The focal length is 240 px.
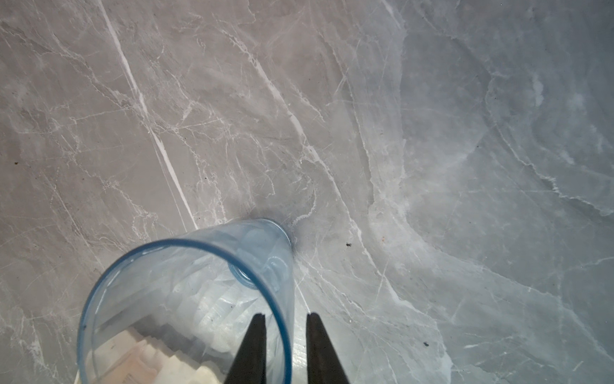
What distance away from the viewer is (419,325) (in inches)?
8.80

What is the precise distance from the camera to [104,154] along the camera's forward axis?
0.740ft

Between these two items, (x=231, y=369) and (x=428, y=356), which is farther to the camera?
(x=428, y=356)

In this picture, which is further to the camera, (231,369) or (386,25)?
(386,25)

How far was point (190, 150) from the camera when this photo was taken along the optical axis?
22.3 cm

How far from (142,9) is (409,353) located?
0.394m

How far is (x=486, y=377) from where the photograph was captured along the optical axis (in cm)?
22.4

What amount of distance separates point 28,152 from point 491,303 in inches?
18.42

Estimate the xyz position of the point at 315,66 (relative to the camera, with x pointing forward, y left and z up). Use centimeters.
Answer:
(21.8, -0.7, 10.7)

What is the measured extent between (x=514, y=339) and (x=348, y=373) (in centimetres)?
14.6

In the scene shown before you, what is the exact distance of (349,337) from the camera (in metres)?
0.225

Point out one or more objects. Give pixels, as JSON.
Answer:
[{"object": "upright blue tumbler", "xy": [178, 315]}]

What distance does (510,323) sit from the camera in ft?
0.727

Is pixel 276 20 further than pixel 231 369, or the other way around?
pixel 276 20

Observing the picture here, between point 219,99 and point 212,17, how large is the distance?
0.073 m

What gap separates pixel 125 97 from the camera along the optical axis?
0.731ft

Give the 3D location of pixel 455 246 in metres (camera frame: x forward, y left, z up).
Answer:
(0.220, -0.129, -0.045)

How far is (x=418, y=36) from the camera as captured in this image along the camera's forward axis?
0.706 ft
